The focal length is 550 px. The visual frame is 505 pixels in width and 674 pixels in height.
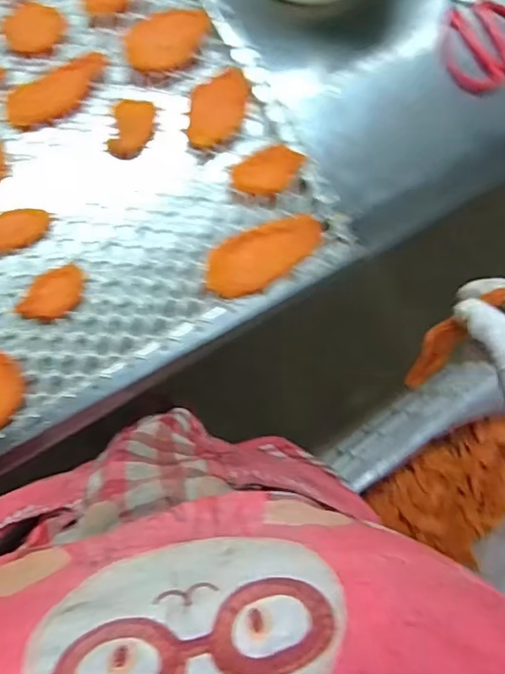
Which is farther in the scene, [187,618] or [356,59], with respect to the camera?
[356,59]

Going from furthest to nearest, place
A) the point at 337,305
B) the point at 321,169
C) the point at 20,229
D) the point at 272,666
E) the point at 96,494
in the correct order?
the point at 337,305 > the point at 321,169 > the point at 20,229 > the point at 96,494 > the point at 272,666

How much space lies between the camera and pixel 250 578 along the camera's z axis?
21.5cm

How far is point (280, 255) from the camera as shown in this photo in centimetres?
50.4

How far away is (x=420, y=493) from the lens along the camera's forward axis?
1.130 meters

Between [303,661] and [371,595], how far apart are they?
1.51 inches

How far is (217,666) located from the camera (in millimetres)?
188

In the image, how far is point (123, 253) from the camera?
0.499m

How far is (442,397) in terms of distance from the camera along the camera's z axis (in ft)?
3.874

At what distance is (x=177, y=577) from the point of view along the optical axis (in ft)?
0.718

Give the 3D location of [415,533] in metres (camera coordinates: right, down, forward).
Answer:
(0.322, 0.386, 1.116)

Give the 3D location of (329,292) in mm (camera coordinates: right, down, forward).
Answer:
(174, -102, 1247)

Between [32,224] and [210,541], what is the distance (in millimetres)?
349

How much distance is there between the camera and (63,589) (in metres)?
0.219

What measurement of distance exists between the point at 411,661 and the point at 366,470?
86.2 centimetres

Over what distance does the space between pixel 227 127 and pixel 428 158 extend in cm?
20.6

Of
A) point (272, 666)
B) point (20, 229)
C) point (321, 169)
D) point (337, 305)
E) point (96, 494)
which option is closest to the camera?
point (272, 666)

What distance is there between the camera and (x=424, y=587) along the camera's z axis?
0.219m

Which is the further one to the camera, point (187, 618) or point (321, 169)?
point (321, 169)

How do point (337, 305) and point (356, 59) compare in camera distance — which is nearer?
point (356, 59)

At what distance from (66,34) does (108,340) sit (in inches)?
11.16

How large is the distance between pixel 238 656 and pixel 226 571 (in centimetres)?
3.4

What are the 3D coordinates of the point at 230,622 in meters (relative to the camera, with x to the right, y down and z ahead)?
(-0.008, 0.102, 0.201)
